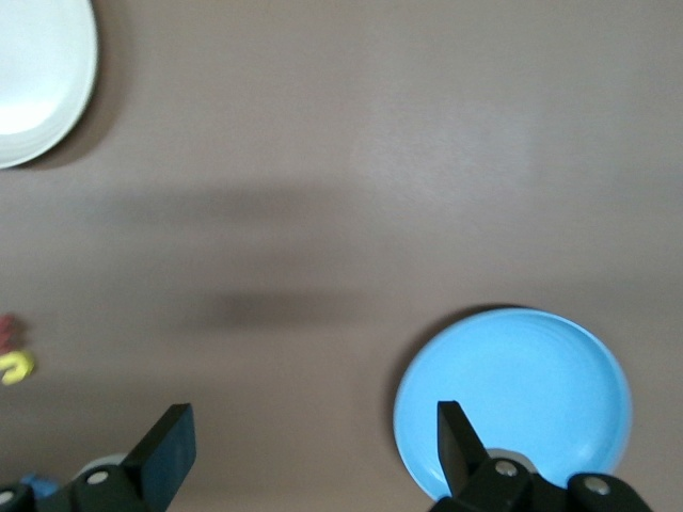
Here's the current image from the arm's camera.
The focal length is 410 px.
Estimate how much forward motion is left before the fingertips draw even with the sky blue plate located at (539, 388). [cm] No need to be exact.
19

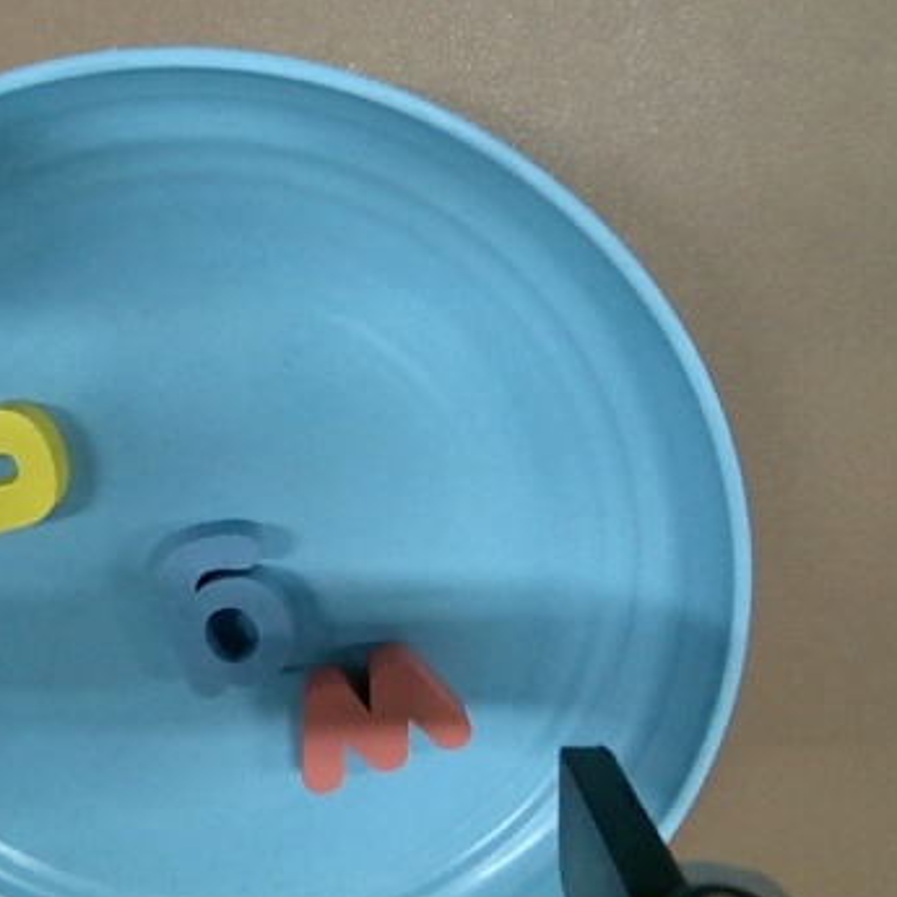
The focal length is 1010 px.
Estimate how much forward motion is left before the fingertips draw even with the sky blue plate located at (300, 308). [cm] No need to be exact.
3

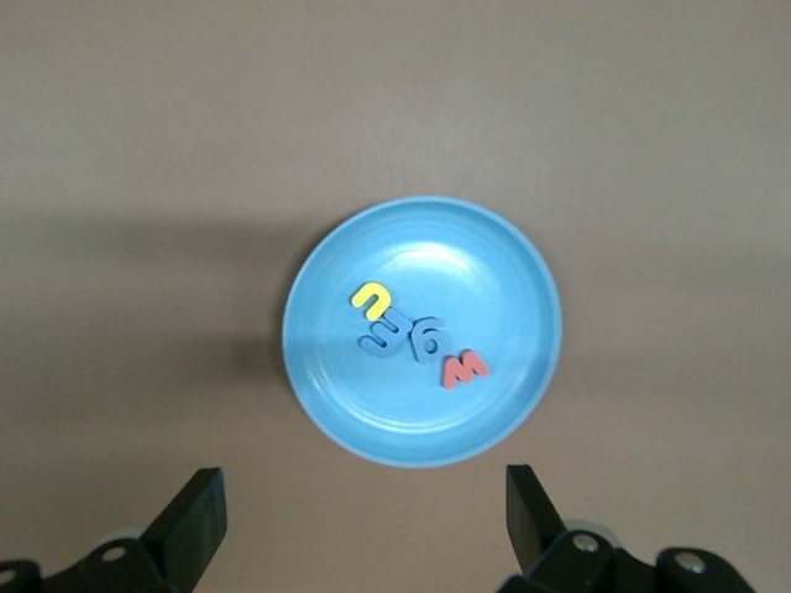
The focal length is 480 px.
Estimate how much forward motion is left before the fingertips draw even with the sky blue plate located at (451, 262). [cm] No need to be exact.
21

